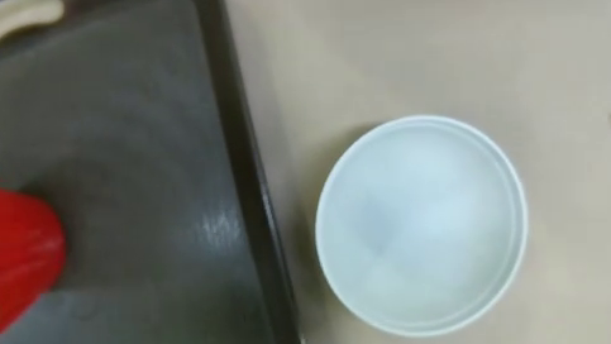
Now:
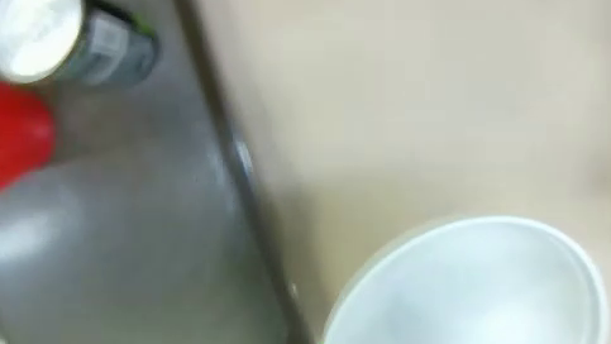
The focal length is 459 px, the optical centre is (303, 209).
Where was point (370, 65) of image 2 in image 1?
[433, 213]
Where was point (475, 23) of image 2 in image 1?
[541, 170]
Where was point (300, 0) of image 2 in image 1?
[366, 134]
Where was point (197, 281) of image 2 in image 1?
out of view
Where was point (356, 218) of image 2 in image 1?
out of view
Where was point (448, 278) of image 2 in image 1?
out of view
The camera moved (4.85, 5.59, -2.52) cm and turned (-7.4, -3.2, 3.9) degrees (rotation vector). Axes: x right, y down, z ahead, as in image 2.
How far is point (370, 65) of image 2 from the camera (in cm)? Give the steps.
Same point in image 1: (433, 213)
Lens distortion: too large to triangulate
Depth by eye ~ 28.6 cm
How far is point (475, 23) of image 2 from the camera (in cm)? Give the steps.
Same point in image 1: (541, 170)
Lens distortion: too large to triangulate
Depth by eye ~ 27.8 cm
